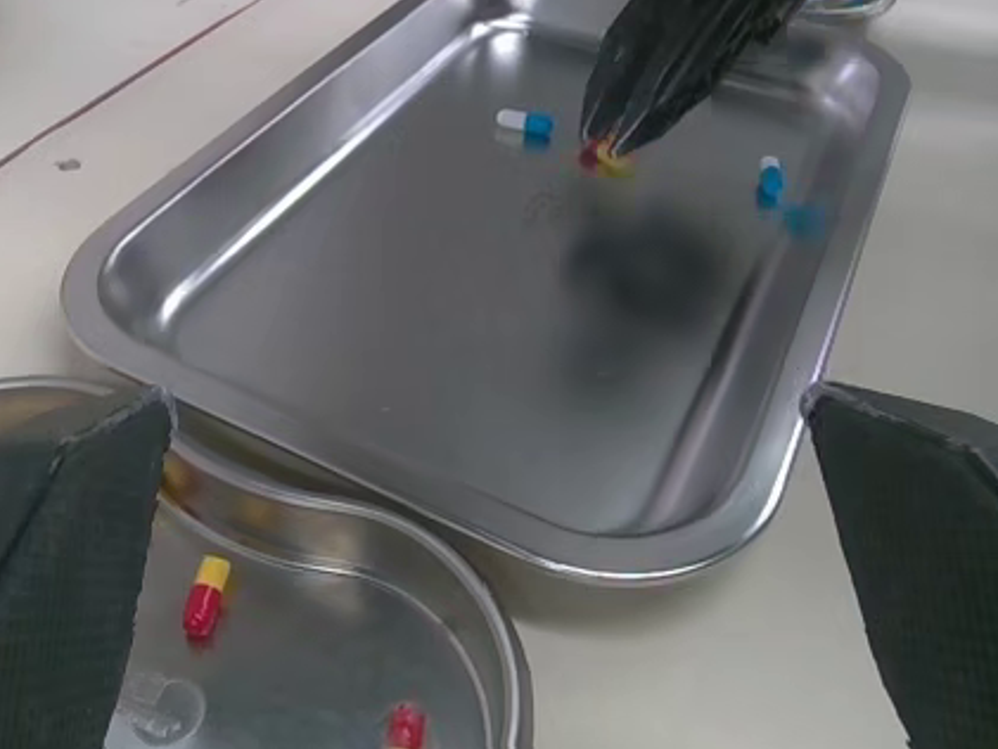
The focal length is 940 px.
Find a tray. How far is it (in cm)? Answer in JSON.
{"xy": [546, 354], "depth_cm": 28.3}
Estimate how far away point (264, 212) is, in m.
0.330
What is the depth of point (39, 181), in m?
0.343
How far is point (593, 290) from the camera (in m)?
0.305
